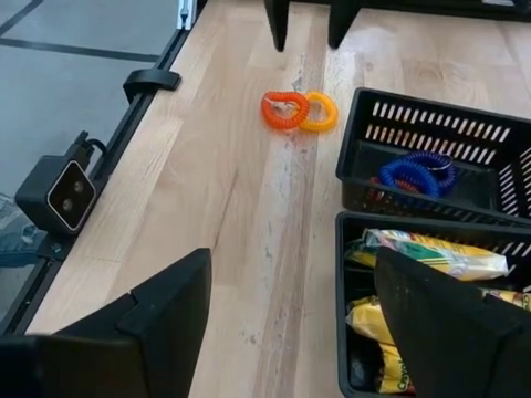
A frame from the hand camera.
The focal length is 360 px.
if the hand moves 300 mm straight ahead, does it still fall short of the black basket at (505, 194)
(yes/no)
No

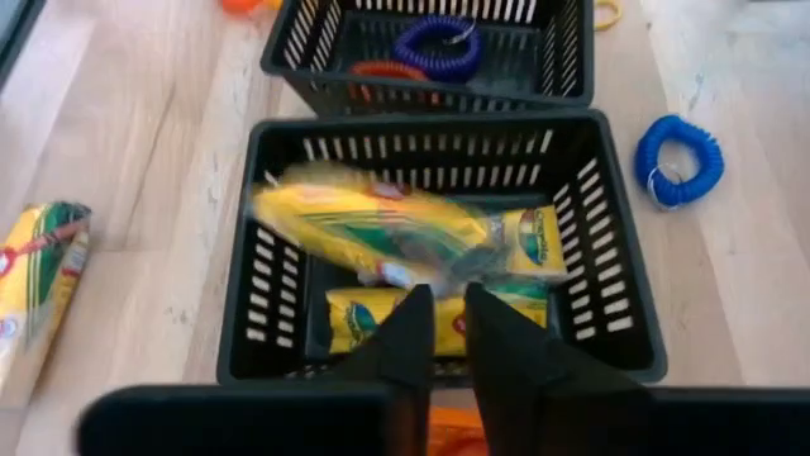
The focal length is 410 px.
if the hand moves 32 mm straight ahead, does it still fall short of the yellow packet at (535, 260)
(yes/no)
Yes

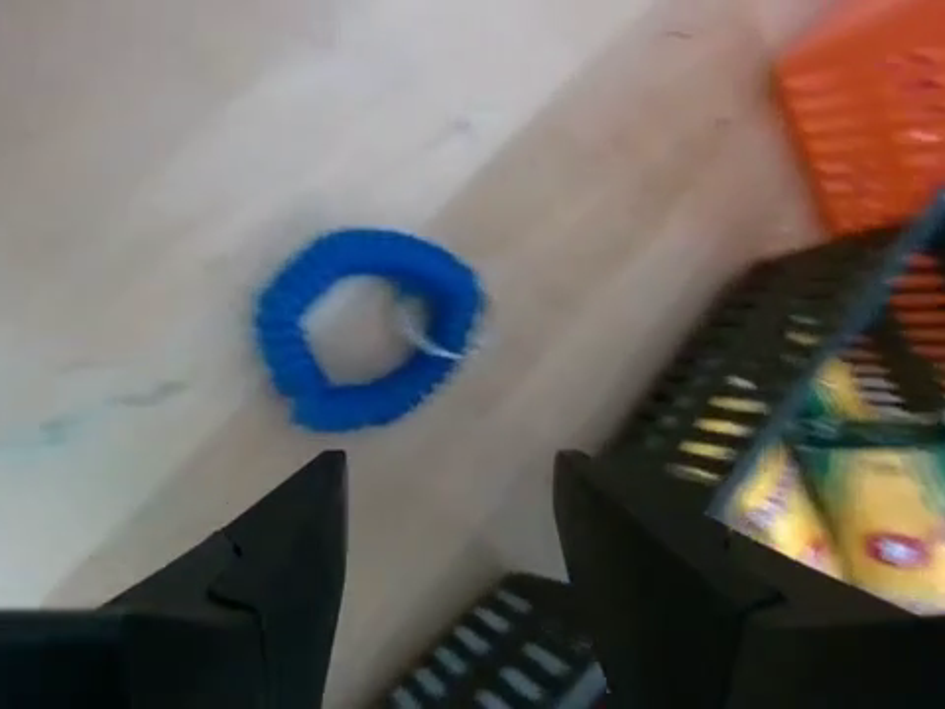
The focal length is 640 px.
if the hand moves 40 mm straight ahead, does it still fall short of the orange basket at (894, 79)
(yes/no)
Yes

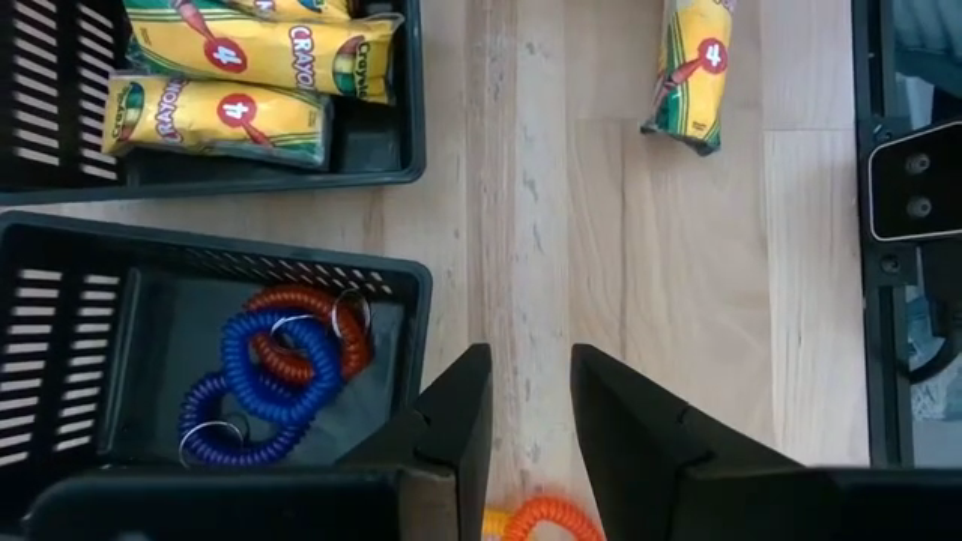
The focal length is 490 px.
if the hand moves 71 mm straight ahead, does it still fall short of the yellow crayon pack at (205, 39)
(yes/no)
Yes

